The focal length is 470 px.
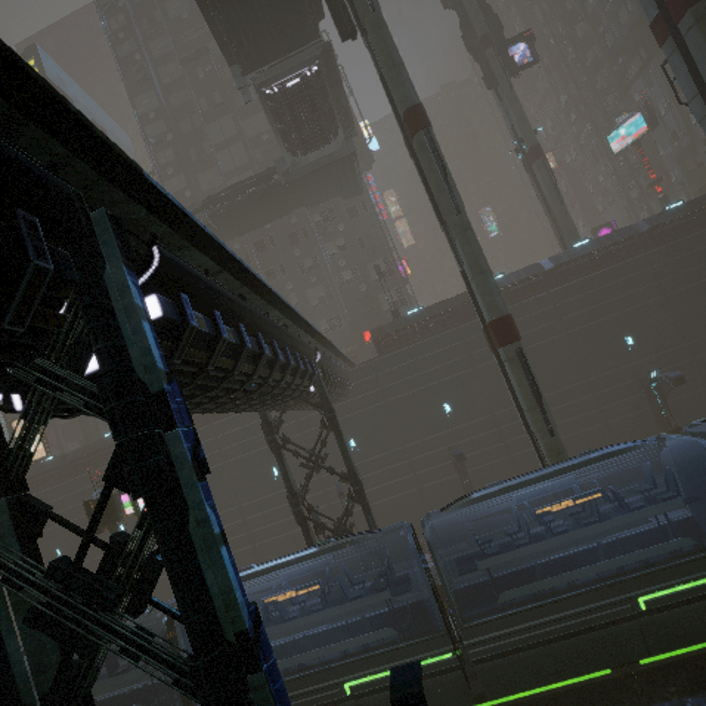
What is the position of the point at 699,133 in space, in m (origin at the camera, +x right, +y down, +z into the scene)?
(31.61, -19.85, 47.61)

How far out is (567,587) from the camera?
14579mm

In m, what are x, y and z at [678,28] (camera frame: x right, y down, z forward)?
(12.21, -12.13, 19.86)

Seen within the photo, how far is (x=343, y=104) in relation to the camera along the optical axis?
31868 millimetres

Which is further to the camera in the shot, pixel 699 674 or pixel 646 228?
pixel 646 228

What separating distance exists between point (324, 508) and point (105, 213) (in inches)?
1092

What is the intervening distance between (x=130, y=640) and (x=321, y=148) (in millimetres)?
33304

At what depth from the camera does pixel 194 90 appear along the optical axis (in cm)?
4634

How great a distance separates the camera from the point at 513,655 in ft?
41.3

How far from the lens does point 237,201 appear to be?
35.0 meters

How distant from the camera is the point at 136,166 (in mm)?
5569

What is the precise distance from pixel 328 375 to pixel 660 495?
42.6ft

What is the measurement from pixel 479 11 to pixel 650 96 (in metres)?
25.7

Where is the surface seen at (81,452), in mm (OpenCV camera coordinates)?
(-20467, 7581, 33758)

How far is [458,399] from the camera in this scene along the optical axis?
3105 centimetres

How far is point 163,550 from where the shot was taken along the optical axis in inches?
181

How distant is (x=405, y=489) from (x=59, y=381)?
27.8 meters

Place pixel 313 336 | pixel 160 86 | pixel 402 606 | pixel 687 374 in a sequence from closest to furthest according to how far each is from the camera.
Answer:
pixel 402 606 → pixel 313 336 → pixel 687 374 → pixel 160 86

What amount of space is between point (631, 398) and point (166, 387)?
3096 cm

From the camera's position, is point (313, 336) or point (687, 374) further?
point (687, 374)

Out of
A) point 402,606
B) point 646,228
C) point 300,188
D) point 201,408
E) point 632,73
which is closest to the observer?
point 201,408

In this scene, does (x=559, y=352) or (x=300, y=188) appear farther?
(x=300, y=188)

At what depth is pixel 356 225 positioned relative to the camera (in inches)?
1762
